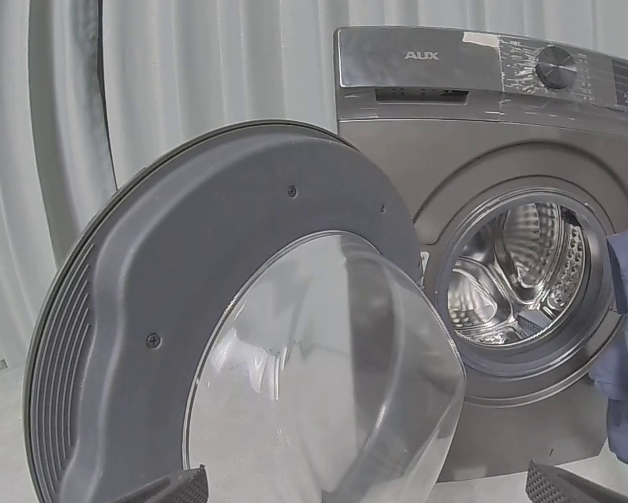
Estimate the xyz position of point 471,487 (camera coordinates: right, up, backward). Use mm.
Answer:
(342, -521, -596)

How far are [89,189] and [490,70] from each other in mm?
1128

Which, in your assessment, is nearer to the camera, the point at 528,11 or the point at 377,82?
the point at 377,82

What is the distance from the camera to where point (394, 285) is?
29.6 centimetres

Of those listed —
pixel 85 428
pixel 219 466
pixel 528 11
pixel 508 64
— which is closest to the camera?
pixel 85 428

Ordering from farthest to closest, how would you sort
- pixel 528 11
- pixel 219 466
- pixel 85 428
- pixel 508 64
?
pixel 528 11, pixel 508 64, pixel 219 466, pixel 85 428

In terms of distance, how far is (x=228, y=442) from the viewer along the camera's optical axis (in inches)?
7.61

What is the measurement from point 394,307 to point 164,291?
189 millimetres

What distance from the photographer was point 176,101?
3.237 ft

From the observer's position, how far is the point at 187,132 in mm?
1022

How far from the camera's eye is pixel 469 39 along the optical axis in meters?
0.399

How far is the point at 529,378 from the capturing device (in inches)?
20.49

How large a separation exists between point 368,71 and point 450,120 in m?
0.125

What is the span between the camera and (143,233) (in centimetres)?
16.2

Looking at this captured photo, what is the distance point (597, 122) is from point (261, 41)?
2.865 feet

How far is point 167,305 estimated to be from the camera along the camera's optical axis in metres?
0.172

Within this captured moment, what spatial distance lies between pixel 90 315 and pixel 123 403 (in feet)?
0.157

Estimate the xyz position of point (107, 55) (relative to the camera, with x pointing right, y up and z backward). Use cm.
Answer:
(-63.8, 60.9, -92.0)

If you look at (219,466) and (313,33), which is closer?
(219,466)

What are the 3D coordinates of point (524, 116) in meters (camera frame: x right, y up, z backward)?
(0.283, 0.197, -0.409)

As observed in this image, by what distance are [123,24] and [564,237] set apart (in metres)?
1.265

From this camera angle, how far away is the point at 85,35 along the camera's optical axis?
879mm

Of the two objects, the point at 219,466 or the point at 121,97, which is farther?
the point at 121,97
